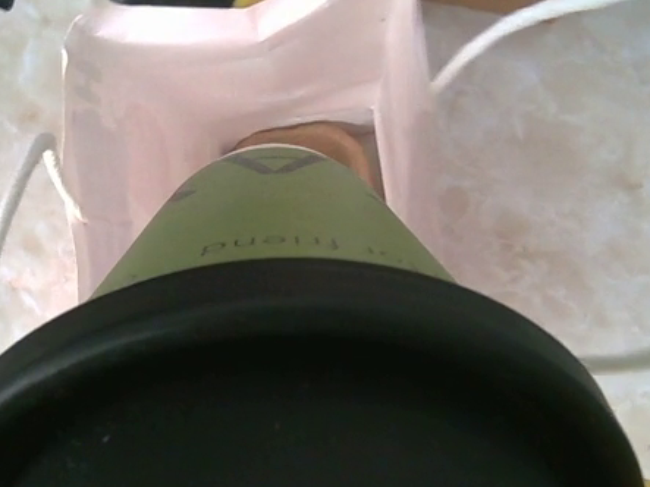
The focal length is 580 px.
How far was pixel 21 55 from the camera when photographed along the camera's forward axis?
491 mm

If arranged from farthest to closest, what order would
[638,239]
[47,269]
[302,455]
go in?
1. [47,269]
2. [638,239]
3. [302,455]

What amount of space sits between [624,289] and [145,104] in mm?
341

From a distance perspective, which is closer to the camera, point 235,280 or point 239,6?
point 235,280

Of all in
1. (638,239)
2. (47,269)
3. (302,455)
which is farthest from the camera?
(47,269)

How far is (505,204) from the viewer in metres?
0.424

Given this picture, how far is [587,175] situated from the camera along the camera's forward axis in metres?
0.418

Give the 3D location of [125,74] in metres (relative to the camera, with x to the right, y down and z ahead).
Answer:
(-0.072, -0.061, 0.207)

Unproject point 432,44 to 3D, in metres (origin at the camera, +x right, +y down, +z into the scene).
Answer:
(0.078, -0.146, 0.440)

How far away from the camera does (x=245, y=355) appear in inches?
2.49

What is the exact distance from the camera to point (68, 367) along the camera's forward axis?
58mm

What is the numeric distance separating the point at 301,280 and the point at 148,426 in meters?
0.022

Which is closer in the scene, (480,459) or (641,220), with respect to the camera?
(480,459)

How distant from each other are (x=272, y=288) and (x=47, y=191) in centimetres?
47.9

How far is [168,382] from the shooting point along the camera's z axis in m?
0.062

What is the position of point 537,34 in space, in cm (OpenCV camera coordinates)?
(15.1, -14.8, 42.9)

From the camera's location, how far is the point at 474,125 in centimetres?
43.1

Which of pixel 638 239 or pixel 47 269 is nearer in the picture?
pixel 638 239

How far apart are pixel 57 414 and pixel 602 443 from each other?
6.3 centimetres

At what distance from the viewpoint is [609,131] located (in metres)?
0.418

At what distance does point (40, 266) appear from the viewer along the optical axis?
0.473 metres

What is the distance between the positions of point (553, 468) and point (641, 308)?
38.1 cm

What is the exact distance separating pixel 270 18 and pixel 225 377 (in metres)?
0.180
